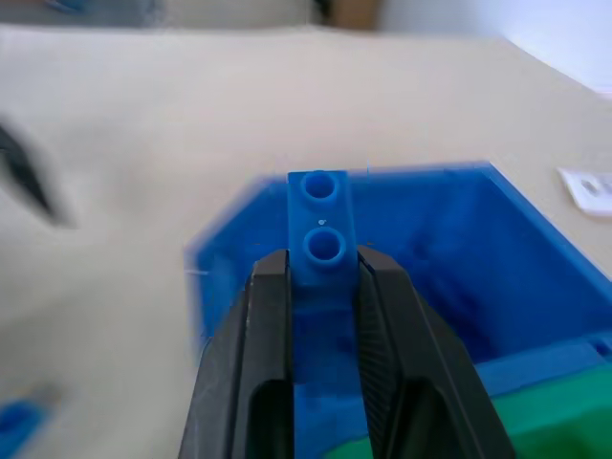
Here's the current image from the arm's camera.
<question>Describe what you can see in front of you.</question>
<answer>A blue brick with two round hollow studs is held between two dark gripper fingers, above an open blue bin on a pale surface. Part of something green is at the lower right, and a blurry blue object is at the lower left. A small white item lies on the surface at the right.</answer>
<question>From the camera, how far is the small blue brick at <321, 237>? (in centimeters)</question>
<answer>It's about 8.9 centimeters away.</answer>
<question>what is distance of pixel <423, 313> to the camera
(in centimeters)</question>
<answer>It's roughly 6.8 centimeters from the lens.</answer>
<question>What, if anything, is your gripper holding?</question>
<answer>It is holding a small blue brick with two round studs.</answer>
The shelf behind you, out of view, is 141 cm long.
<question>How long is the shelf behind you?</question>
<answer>The shelf is 141 cm long.</answer>
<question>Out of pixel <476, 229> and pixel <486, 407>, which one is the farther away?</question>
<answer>Pixel <476, 229> sits farther back.</answer>
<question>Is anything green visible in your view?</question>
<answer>Yes, part of something green is visible at the lower right.</answer>
